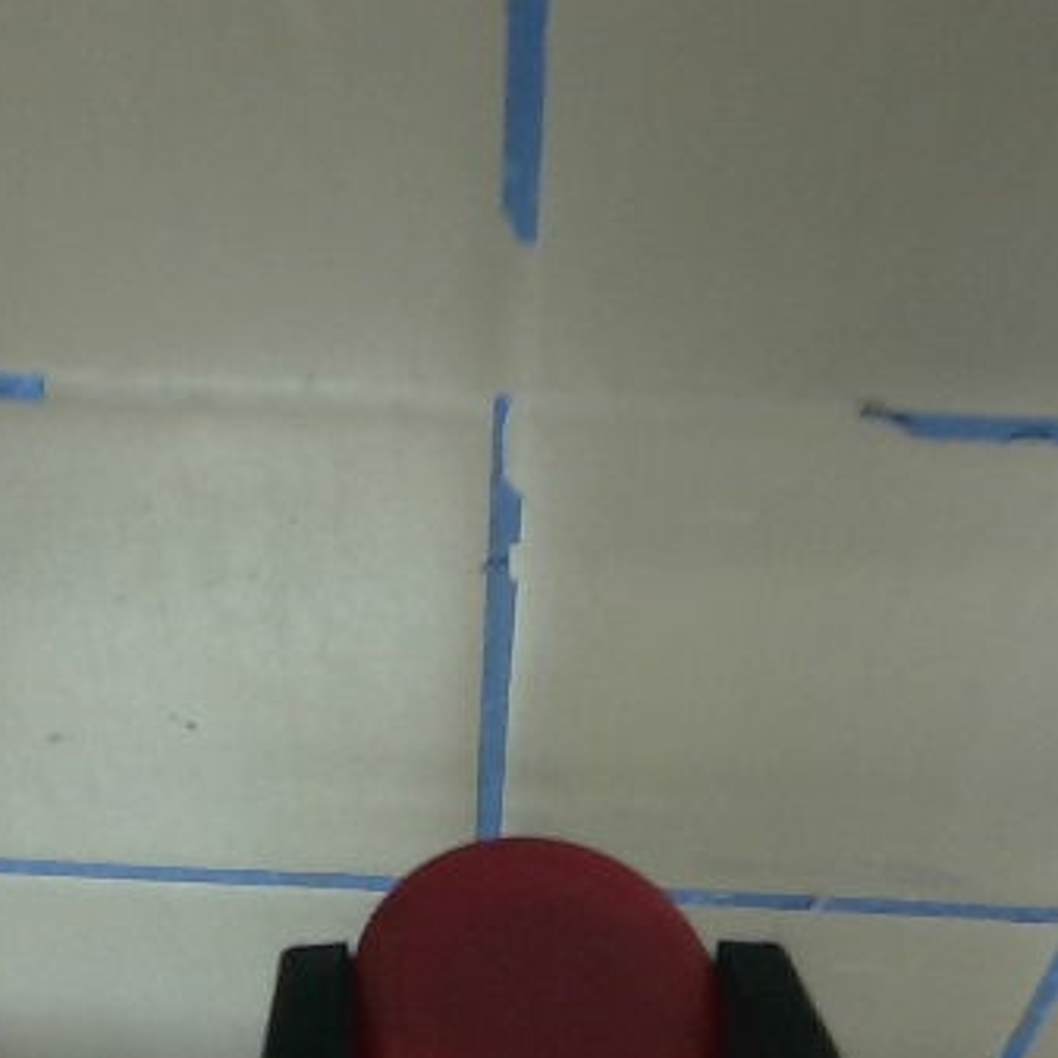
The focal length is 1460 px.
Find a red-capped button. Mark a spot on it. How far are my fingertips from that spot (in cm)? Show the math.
Where the fingertips would meet: pixel (529, 1027), depth ~ 16.0 cm
Red-capped button: pixel (538, 1018), depth ~ 13.7 cm
Forward = object depth - fingertip depth = 13.7 - 16.0 = -2.3 cm
Right of the fingertips ~ -0.1 cm
Down from the fingertips ~ -0.9 cm
Total distance = sqrt(forward**2 + right**2 + down**2) = sqrt((-2.3)**2 + (-0.1)**2 + (-0.9)**2) = 2.5 cm
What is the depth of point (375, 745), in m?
0.529
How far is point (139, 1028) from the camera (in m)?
0.671
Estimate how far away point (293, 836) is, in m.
0.567
